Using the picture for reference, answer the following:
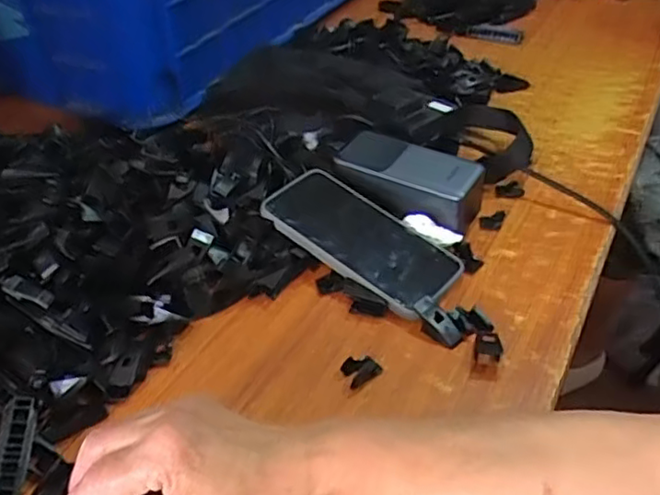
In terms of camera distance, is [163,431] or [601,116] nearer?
[163,431]

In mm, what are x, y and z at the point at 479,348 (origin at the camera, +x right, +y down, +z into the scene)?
(104, 71, 443)

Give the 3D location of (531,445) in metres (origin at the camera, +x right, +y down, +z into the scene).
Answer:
(0.109, 0.107, 0.342)

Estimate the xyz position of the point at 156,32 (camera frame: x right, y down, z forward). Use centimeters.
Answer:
(-18.6, -23.0, 67.1)

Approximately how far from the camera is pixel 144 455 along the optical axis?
0.32 m

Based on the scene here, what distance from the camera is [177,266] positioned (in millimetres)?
486

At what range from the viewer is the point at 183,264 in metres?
0.49

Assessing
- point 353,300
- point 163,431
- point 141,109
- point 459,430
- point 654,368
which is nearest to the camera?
point 163,431

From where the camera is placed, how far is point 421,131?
633 mm

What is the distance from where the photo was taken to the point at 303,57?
0.73 m

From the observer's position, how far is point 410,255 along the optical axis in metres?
0.51

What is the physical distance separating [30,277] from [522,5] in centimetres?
91.8

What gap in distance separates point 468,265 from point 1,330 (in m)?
0.36

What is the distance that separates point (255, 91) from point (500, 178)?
299 millimetres

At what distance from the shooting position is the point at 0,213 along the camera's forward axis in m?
0.45

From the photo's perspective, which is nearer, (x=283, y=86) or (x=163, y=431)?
(x=163, y=431)

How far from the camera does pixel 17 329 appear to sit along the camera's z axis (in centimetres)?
43.2

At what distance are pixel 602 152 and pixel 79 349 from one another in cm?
55.2

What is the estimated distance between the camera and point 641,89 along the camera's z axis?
2.617ft

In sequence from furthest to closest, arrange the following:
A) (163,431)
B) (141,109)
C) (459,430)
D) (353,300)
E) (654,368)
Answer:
(654,368)
(141,109)
(353,300)
(459,430)
(163,431)

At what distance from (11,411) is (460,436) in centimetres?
27.6

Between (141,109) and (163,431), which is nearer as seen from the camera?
(163,431)

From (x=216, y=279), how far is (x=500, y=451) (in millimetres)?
264
